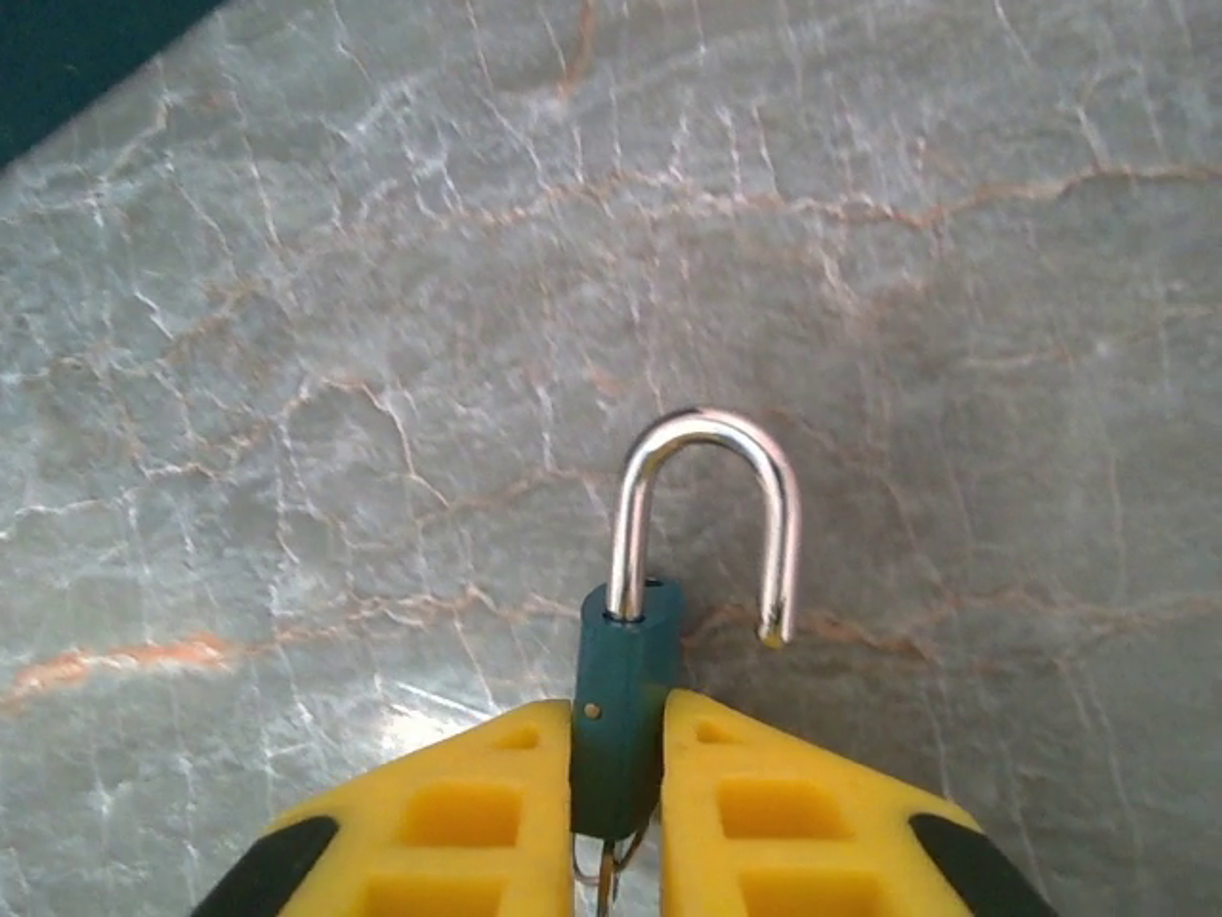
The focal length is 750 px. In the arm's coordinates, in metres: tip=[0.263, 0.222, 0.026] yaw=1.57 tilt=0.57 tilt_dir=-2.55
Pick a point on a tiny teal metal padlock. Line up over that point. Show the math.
Tiny teal metal padlock: at (625, 698)
Going straight down, the gripper lands at: (621, 733)
Error right in the image ~ 0.003 m
Error up in the image ~ 0.007 m
Image right, in the arm's axes = (cos(yaw), sin(yaw)) = (cos(1.57), sin(1.57)) = (0.001, 1.000)
Image up, in the arm's axes = (-sin(yaw), cos(yaw)) = (-1.000, 0.001)
Move = error right * image right + error up * image up = 0.003 * (0.001, 1.000) + 0.007 * (-1.000, 0.001) = (-0.007, 0.003) m
Target = tip + move = (0.263, 0.222) + (-0.007, 0.003) = (0.256, 0.225) m
Distance to move = sqrt((-0.007)**2 + 0.003**2) = 0.008 m
Already lined up (within 0.02 m)? 0.008 < 0.02, so yes
